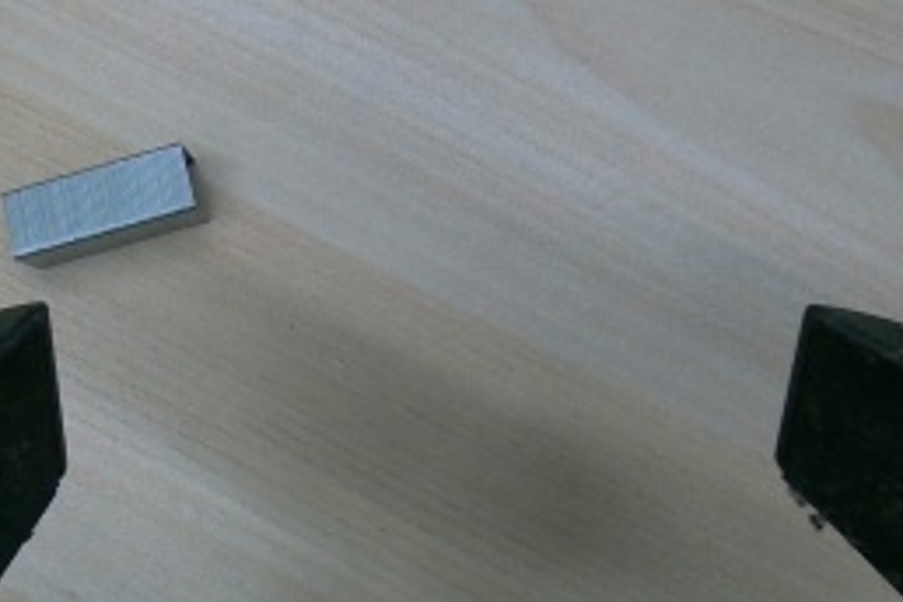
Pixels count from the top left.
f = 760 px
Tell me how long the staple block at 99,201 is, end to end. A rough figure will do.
~34 millimetres.
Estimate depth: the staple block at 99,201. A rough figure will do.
~132 millimetres.
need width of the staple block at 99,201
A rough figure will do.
~15 millimetres.
